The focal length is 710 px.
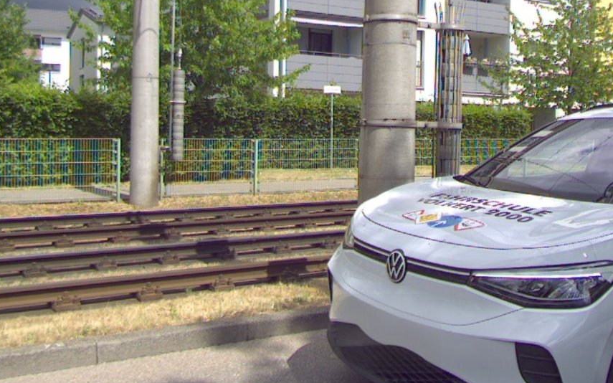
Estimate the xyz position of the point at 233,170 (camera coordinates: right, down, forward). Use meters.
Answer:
(-1.77, -0.49, 16.96)

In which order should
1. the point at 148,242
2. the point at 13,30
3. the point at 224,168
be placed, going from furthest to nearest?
the point at 13,30, the point at 224,168, the point at 148,242

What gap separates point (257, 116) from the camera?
17.0 metres

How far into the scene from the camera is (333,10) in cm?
2611

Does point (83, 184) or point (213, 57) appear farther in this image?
point (213, 57)

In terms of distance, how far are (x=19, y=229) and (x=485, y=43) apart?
2608 cm

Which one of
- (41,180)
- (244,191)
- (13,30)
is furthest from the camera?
(13,30)

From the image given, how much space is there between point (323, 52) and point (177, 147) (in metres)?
14.0

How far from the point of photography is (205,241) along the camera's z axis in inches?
340

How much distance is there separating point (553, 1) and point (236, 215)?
19751mm

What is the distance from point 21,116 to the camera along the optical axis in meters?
14.2

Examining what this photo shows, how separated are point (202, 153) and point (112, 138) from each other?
3907mm

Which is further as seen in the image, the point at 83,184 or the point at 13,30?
the point at 13,30

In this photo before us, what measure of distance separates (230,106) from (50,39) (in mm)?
66467

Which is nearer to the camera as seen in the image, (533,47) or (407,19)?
(407,19)

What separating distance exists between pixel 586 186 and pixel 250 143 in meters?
10.8

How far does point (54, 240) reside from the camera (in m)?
9.16

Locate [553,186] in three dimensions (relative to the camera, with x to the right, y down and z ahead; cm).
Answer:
(127, -3, 366)

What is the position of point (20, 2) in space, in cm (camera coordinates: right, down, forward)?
(-956, -605, 2296)

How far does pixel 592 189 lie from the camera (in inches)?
138

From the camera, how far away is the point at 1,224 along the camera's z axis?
10.2 m

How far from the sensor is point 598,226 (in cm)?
297

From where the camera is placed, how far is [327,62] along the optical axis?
85.8ft
